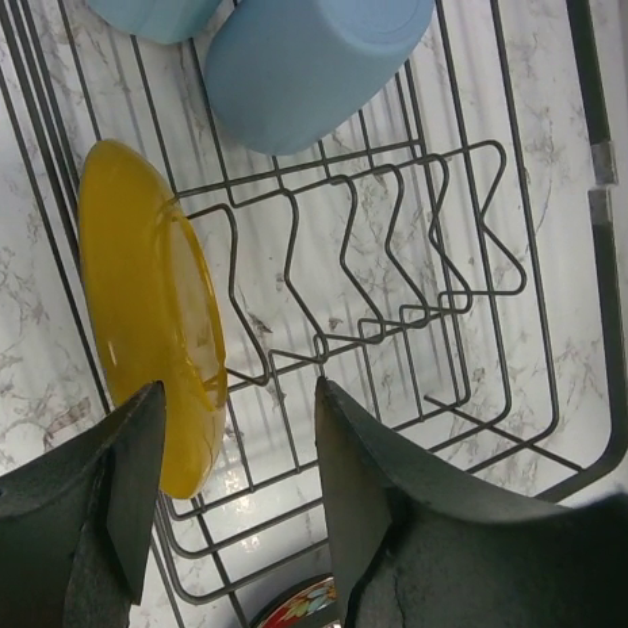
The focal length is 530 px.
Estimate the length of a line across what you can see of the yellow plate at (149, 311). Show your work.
Physical size ≈ 13.9 cm
Opposite edges: (115, 141), (195, 494)
Size in the image = √((195 − 115)² + (494 − 141)²) = 362 px
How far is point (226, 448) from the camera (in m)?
0.320
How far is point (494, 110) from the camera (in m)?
0.372
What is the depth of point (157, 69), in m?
0.288
